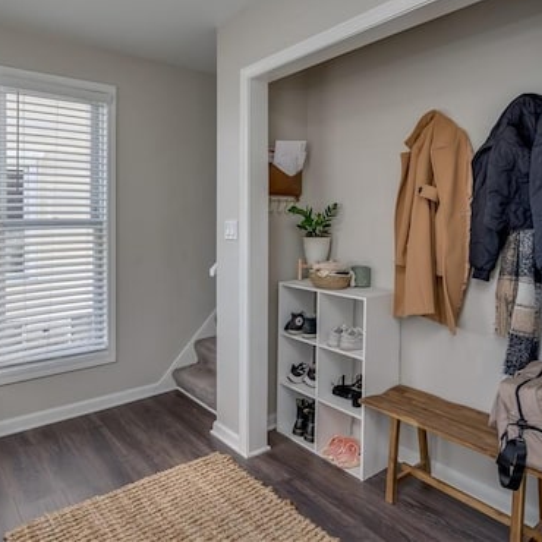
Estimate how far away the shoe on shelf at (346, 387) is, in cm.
256.6
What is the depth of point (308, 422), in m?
2.754
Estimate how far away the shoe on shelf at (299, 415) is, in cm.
280.5
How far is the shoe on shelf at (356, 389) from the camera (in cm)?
248.2
